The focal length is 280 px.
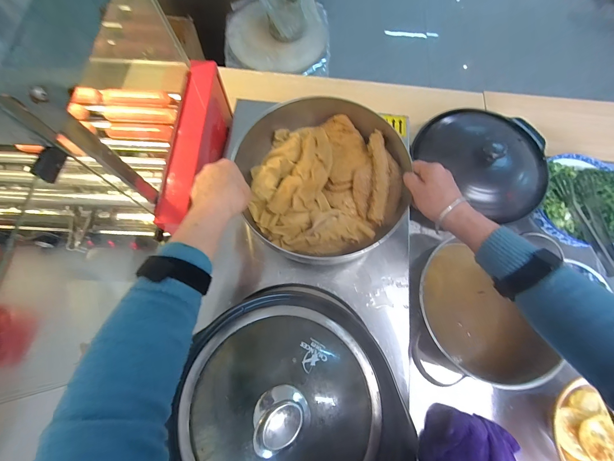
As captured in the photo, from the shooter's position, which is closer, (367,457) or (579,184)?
(367,457)

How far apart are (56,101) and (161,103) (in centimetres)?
28.9

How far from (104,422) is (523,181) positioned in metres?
0.753

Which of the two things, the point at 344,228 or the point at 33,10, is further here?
the point at 344,228

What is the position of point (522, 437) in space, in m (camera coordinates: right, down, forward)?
(0.413, 0.396, 0.535)

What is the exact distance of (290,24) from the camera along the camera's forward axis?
960 millimetres

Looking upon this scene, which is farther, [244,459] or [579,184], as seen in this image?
[579,184]

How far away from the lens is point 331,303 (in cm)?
47.8

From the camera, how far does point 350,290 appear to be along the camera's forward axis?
1.610ft

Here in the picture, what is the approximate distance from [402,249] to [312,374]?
275 mm

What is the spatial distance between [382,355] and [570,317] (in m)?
0.249

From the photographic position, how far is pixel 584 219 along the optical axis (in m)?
0.589

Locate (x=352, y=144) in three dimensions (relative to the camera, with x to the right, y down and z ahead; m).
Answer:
(0.087, -0.162, 0.528)

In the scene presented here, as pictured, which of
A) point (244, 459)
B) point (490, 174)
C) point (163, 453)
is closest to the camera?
point (163, 453)

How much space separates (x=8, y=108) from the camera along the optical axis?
21.8cm

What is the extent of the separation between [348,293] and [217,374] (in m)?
0.240

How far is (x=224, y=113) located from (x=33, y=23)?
379mm

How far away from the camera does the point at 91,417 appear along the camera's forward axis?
178mm

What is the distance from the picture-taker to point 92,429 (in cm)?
17.5

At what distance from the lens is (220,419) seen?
0.340m

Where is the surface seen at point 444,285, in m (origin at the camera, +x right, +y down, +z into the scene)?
(0.291, 0.118, 0.592)

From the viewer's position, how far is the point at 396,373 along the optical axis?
440 mm

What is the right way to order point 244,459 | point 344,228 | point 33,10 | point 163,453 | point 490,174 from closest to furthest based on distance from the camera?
point 163,453
point 33,10
point 244,459
point 344,228
point 490,174
